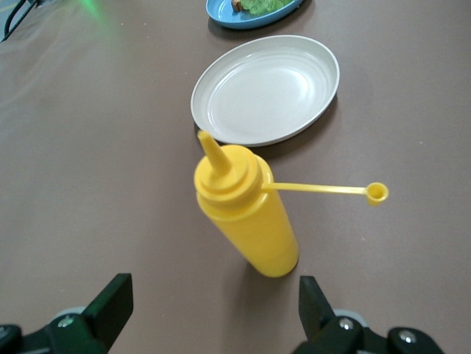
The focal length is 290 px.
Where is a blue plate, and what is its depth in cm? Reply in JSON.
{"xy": [219, 10], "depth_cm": 53.9}
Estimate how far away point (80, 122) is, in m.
0.50
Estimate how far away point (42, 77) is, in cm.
63.6
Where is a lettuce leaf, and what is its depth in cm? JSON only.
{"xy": [257, 10], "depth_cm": 48.3}
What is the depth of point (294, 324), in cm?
24.2
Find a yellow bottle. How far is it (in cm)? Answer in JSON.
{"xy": [247, 213], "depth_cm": 16.0}
